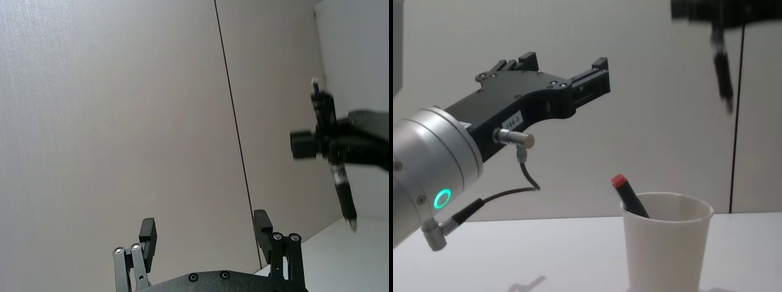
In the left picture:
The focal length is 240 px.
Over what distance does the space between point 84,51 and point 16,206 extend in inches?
10.06

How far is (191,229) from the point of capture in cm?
47.6

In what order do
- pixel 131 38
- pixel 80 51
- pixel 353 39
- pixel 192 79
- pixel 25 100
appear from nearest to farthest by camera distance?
pixel 25 100
pixel 80 51
pixel 131 38
pixel 192 79
pixel 353 39

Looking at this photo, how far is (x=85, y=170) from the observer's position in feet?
1.25

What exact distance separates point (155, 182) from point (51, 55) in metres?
0.27

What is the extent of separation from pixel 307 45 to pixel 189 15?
43.3 cm

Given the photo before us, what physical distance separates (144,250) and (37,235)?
279mm

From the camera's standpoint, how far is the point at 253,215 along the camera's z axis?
567mm

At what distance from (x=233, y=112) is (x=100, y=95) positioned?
29.3 cm

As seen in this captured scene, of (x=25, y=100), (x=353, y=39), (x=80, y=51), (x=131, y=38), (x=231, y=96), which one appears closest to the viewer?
(x=25, y=100)

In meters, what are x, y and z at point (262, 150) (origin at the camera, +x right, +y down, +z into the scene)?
(0.168, 0.019, 0.602)

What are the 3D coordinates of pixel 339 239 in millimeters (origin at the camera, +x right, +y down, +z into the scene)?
(394, 265, 649)

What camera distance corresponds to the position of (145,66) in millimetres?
446

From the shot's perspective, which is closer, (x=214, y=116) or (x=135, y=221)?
(x=135, y=221)

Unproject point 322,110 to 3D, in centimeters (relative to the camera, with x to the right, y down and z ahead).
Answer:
(11.0, -2.8, 20.7)

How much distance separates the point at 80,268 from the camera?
0.36 meters

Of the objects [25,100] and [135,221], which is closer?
[25,100]

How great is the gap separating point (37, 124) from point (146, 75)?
197 mm

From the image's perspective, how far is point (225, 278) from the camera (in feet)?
0.39

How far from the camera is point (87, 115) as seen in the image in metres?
0.39

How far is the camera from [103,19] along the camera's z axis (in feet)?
1.35

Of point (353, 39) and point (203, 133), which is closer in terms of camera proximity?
point (203, 133)

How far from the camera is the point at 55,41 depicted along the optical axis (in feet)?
1.21
